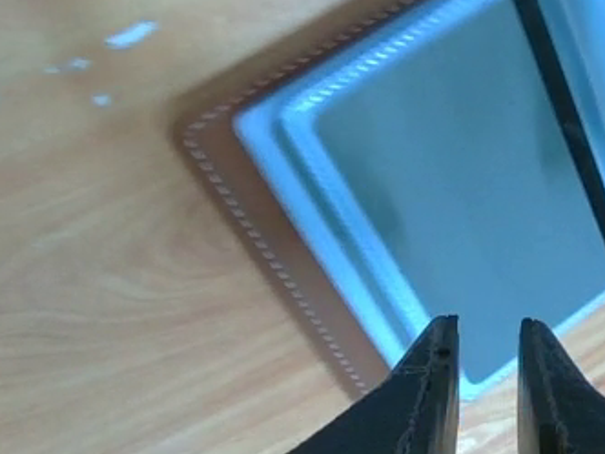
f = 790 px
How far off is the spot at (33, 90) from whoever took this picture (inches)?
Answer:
6.1 in
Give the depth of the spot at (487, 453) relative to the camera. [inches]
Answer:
8.9 in
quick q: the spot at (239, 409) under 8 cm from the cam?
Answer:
No
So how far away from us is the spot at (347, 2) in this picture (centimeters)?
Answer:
16.1 cm
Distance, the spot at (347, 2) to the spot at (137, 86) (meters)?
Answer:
0.043 m
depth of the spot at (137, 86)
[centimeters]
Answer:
15.9 cm
